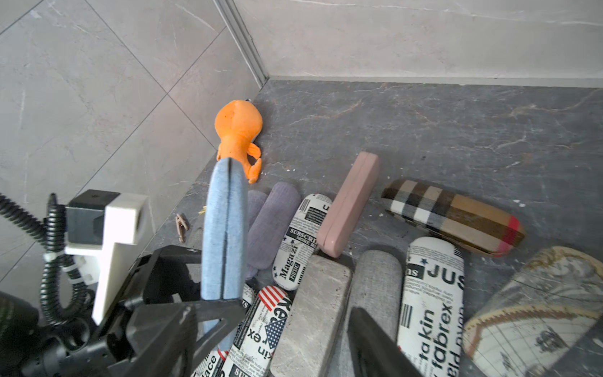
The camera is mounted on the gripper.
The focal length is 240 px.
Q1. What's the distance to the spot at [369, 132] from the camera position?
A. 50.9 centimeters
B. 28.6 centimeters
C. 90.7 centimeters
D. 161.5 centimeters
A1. A. 50.9 centimeters

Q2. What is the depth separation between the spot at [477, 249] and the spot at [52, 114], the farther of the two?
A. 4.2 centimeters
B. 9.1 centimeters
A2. B. 9.1 centimeters

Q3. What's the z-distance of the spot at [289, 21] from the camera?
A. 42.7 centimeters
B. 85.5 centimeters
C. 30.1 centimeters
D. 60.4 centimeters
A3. D. 60.4 centimeters

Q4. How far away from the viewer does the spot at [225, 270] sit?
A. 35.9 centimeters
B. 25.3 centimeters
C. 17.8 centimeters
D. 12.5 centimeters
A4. C. 17.8 centimeters

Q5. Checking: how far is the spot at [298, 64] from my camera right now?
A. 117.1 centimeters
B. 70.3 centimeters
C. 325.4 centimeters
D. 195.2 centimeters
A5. B. 70.3 centimeters

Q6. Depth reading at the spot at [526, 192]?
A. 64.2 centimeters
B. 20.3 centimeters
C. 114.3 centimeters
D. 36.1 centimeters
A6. D. 36.1 centimeters

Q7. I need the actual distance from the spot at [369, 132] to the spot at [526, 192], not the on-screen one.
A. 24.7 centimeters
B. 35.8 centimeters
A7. A. 24.7 centimeters

